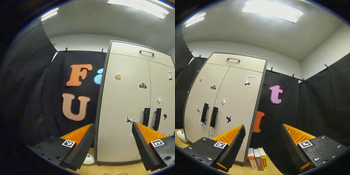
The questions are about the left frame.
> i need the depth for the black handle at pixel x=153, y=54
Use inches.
13.3
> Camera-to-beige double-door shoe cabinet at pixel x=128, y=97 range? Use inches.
12.6
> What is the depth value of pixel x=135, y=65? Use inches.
13.9
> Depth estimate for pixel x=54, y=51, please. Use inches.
36.3
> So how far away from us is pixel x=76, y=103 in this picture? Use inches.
31.8
